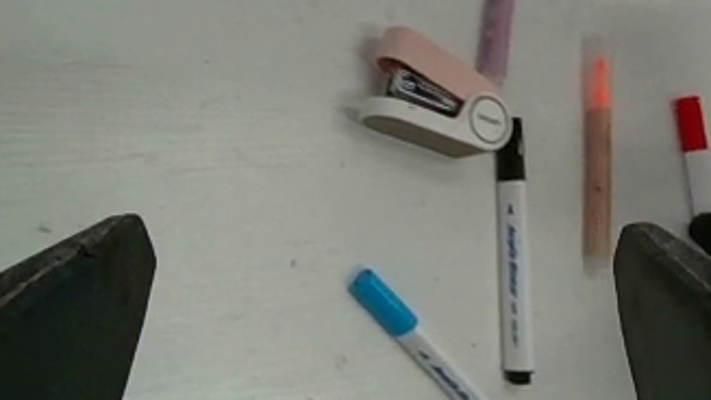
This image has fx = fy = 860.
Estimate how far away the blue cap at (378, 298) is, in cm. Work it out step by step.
Physical size ~ 3.2 cm
Opposite edges: (356, 276), (409, 330)
Size in the image = sqrt((409 - 356)**2 + (330 - 276)**2) = 76 px
Distance = focal length * physical size / size in the image = 860 * 3.2 / 76 = 36.2 cm
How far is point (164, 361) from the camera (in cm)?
31.1
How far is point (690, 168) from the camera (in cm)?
46.9
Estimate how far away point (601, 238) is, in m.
0.421
